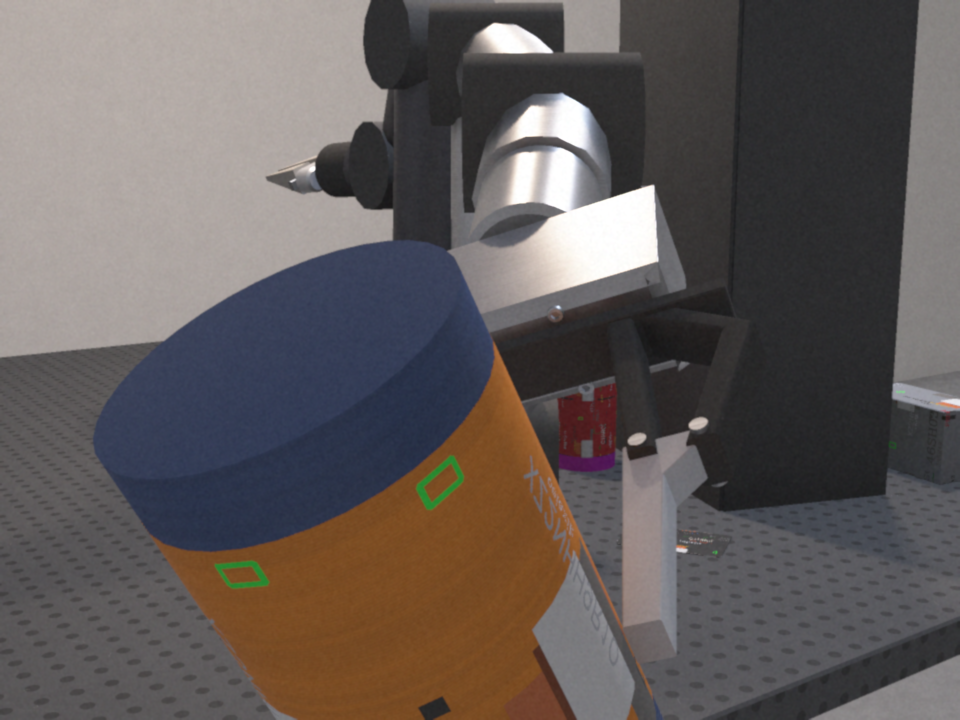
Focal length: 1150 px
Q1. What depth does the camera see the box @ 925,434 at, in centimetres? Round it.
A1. ~112cm

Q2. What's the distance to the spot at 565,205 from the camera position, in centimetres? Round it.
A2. ~39cm

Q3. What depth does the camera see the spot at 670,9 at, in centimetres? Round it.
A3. ~106cm

